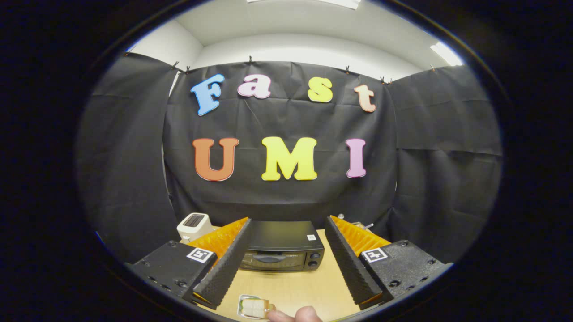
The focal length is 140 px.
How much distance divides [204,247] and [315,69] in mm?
1257

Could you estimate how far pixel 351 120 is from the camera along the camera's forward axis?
3.066 ft

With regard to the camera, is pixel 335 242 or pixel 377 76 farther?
pixel 377 76

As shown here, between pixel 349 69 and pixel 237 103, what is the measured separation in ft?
3.29

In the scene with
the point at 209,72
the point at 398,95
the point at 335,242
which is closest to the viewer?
the point at 335,242

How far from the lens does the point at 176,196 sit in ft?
2.42

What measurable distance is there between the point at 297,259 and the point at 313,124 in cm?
86.7

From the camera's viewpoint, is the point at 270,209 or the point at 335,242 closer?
the point at 335,242

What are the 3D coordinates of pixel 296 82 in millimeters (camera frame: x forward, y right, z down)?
(886, 43, -662)

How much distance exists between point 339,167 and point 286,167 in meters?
0.35

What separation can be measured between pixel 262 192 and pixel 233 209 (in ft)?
0.73

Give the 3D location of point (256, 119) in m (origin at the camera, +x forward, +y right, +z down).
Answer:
(0.859, -0.215, -0.319)

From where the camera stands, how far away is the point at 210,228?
1.965 feet

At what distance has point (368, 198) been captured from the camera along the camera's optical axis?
94.8 centimetres

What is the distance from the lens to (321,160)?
92.0 centimetres

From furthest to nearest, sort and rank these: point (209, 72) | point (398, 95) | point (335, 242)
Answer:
point (398, 95)
point (209, 72)
point (335, 242)

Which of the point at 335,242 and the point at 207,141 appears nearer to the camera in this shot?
the point at 335,242

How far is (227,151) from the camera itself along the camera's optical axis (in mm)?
819

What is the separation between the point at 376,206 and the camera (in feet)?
3.10

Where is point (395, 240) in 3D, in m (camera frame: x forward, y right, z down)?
(0.787, 0.898, 0.765)

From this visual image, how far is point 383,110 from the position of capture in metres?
0.93

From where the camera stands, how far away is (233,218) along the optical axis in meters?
0.81

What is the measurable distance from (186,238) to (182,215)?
1.527 feet
